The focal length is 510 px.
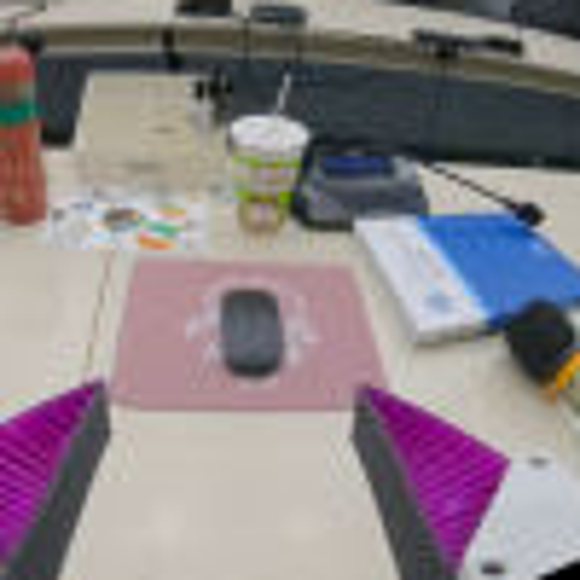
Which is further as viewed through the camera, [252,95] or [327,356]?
[252,95]

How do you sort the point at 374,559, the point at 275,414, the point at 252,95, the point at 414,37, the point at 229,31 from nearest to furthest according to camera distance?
1. the point at 374,559
2. the point at 275,414
3. the point at 229,31
4. the point at 414,37
5. the point at 252,95

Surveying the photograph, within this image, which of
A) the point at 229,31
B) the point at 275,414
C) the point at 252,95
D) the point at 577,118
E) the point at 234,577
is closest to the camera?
the point at 234,577

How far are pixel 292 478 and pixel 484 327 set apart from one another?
27.7 cm

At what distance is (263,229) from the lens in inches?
24.94

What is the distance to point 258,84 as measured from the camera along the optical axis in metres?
1.780

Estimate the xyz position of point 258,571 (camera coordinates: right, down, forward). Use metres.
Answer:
(-0.017, 0.212, 0.335)

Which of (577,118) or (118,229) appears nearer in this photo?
(118,229)

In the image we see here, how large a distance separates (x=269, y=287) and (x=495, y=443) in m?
0.299

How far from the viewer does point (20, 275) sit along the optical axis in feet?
1.723

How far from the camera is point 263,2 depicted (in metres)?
1.629

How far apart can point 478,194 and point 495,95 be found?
160.1 centimetres

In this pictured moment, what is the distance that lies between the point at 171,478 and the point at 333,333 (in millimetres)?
229

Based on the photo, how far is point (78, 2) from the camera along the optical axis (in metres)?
1.679

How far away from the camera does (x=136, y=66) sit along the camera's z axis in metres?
1.630

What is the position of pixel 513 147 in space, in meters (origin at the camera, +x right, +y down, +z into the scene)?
(1.151, -0.669, 2.330)

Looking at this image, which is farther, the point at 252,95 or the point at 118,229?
the point at 252,95

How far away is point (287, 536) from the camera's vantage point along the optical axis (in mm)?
360

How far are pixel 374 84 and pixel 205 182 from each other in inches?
57.11

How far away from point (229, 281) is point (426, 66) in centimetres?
152.5

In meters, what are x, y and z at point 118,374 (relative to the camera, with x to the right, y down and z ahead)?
(-0.156, 0.082, 0.452)

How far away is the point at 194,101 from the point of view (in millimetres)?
714

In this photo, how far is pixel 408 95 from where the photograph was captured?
6.431ft
